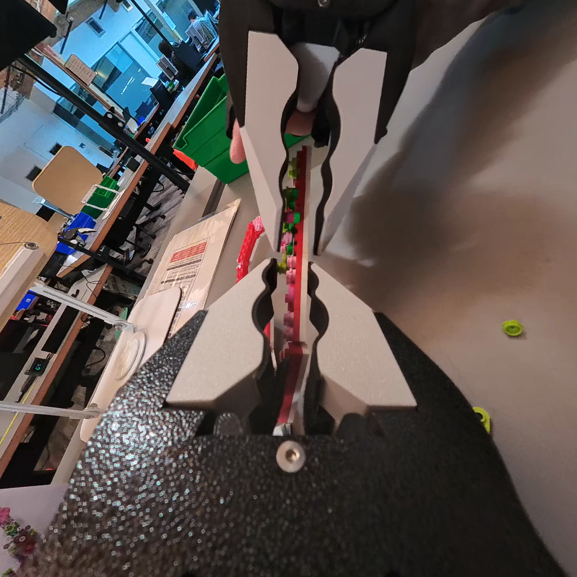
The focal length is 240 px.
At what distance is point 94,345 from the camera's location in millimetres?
1359

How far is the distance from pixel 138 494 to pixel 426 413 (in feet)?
0.214

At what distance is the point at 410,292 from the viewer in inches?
6.42

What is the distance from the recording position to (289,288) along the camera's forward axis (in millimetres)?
127

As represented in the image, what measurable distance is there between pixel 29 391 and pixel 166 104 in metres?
5.129

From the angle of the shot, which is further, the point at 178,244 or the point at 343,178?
the point at 178,244

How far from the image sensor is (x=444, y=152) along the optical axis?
0.641 feet

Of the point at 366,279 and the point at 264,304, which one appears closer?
the point at 264,304

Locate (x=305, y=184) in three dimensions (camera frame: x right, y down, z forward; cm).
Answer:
(1.1, -6.3, 14.7)

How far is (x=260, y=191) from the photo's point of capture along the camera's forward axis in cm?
13.0

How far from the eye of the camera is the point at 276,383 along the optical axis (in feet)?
0.405

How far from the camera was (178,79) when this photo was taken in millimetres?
4244

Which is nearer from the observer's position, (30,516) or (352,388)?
(352,388)

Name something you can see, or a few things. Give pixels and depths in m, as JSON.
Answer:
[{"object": "printed sheet", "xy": [190, 265], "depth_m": 0.394}, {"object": "grey table", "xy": [468, 249], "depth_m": 0.153}, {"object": "white tray", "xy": [150, 328], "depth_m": 0.376}, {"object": "long red lego strip", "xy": [298, 248], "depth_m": 0.134}]

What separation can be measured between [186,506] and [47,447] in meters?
3.914

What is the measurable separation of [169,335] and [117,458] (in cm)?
31.1

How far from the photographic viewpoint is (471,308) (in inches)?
5.43

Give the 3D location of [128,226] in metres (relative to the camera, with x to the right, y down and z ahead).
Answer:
(-1.035, -0.399, 1.566)
